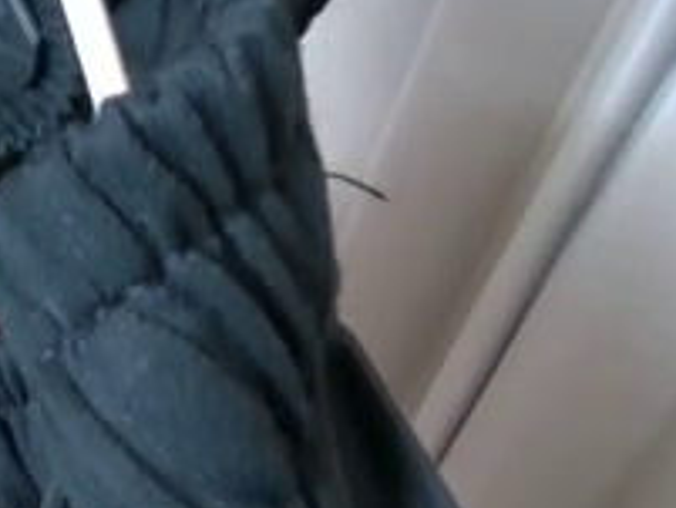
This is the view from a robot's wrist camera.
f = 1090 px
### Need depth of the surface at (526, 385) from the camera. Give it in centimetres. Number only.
100

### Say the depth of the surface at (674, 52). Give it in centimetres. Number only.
83

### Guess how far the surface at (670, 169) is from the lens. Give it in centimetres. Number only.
86

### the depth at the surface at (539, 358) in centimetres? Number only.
98

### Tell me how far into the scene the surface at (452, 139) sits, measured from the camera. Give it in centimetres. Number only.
102

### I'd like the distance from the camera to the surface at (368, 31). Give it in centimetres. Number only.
107

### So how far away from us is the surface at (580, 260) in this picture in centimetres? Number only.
93

